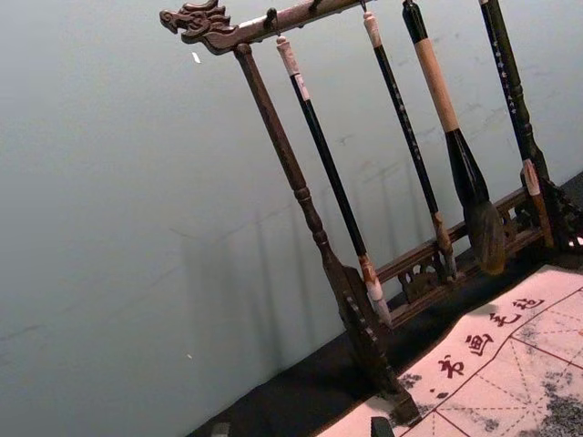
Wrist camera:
I'm trying to tell which is farther from the camera, the spot at pixel x=141, y=357 or the spot at pixel x=257, y=26. The spot at pixel x=141, y=357
I'm trying to tell which is farther from the camera, the spot at pixel x=285, y=106 or the spot at pixel x=472, y=36. The spot at pixel x=472, y=36
What's the camera depth reading for the spot at pixel x=160, y=320? 32.6 cm
At what distance from the camera does the spot at pixel x=157, y=145 appear? 31.6 cm
